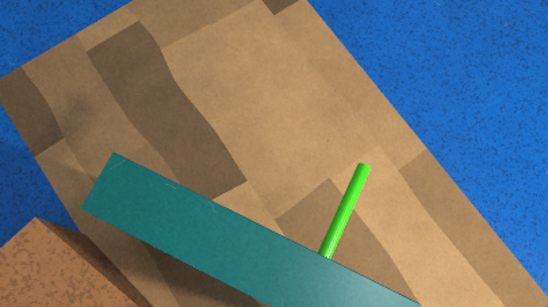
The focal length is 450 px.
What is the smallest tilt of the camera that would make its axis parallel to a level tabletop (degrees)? 73 deg
